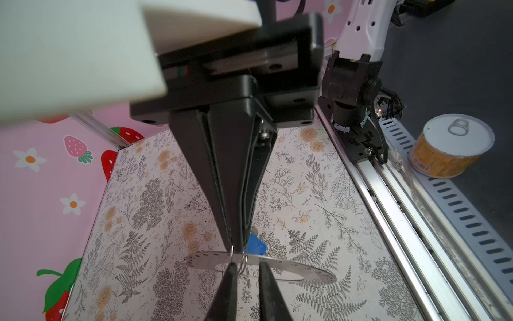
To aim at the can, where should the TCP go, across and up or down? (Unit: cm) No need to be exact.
31 centimeters to the right and 1 centimeter up
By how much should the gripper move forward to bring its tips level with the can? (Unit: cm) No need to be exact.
approximately 19 centimeters
